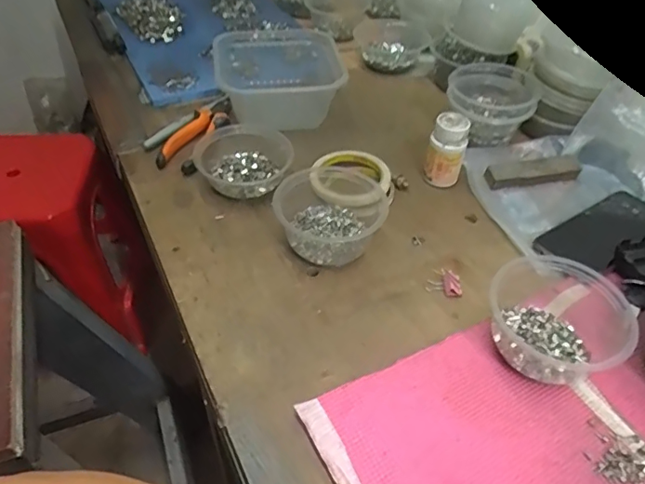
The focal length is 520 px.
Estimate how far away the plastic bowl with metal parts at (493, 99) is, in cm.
71.3
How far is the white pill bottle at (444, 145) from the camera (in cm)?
63.1
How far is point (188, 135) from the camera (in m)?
0.69
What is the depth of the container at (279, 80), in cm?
73.4
